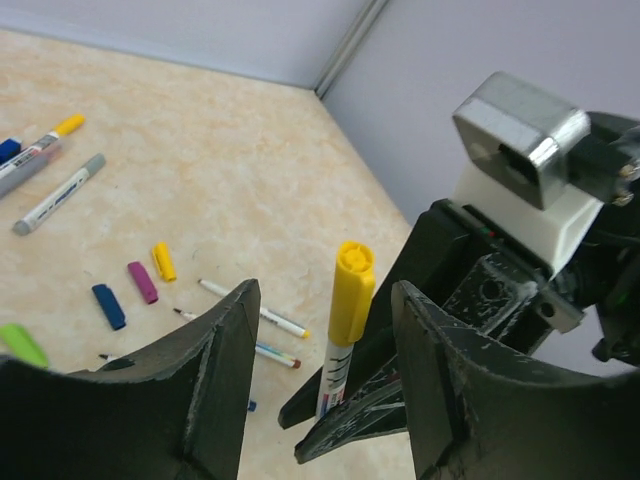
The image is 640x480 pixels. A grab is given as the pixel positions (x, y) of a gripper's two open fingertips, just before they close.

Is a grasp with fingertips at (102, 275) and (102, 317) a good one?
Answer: No

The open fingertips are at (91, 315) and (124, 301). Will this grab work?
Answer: Yes

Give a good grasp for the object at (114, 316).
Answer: [[87, 316], [128, 301]]

